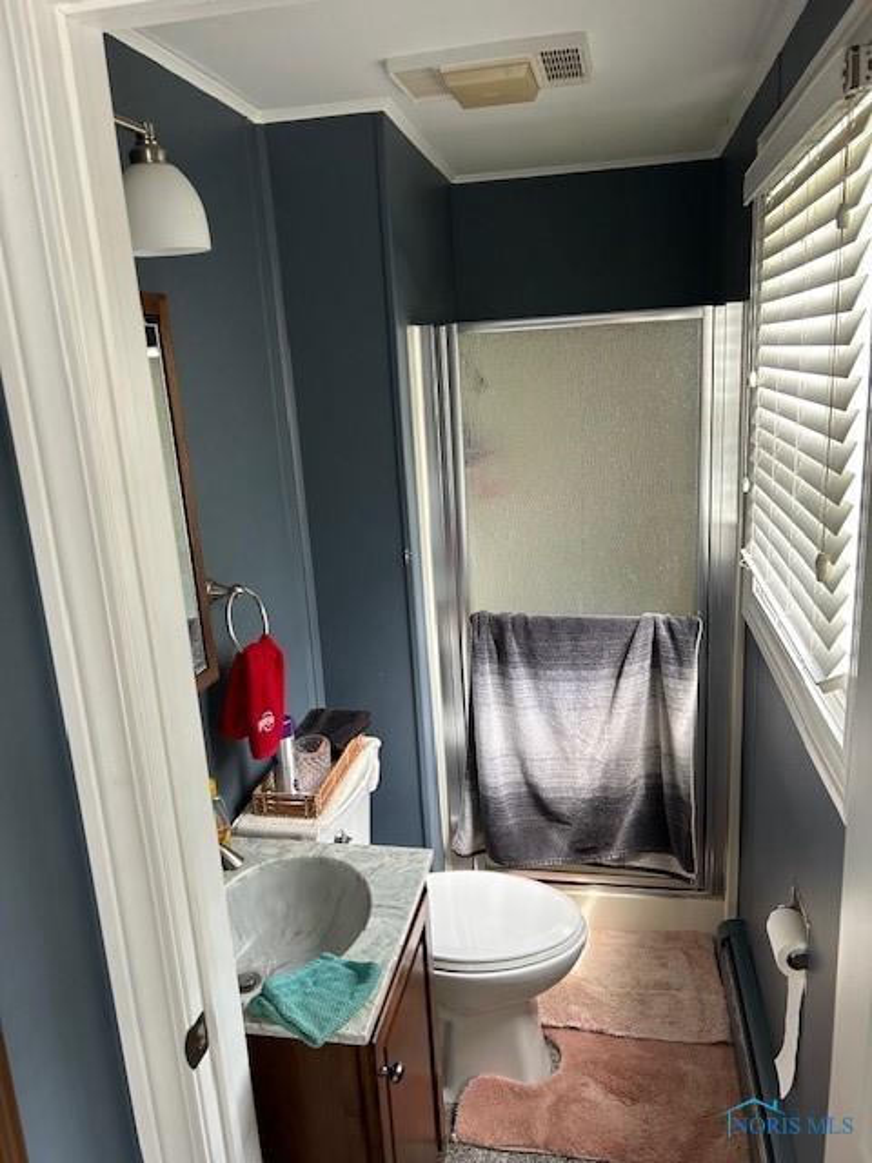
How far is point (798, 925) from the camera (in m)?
1.52
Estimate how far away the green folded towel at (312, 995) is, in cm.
134.4
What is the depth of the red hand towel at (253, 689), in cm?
179.0
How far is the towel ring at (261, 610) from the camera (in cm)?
188.7
